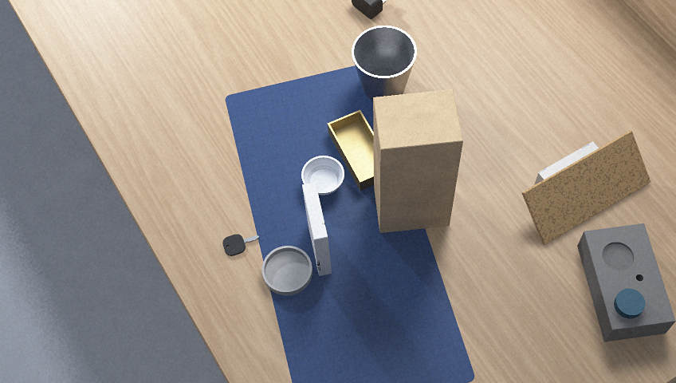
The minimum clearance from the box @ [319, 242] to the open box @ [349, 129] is 7.1 centimetres.
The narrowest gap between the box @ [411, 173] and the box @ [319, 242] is 7.4 centimetres.
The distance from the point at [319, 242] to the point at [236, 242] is 15.8 centimetres.
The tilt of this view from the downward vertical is 28 degrees.
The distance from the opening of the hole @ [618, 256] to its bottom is 0.5 centimetres.
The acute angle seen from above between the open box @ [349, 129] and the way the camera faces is 21 degrees.
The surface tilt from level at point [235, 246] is 0 degrees.
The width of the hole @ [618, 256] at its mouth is 3.8 centimetres.
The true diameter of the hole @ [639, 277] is 0.9 centimetres.
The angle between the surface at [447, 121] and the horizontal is 0 degrees.
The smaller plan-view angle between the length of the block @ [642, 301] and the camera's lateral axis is 83 degrees.
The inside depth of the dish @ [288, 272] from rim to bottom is 1.0 centimetres.
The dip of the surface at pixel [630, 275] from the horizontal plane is 0 degrees.
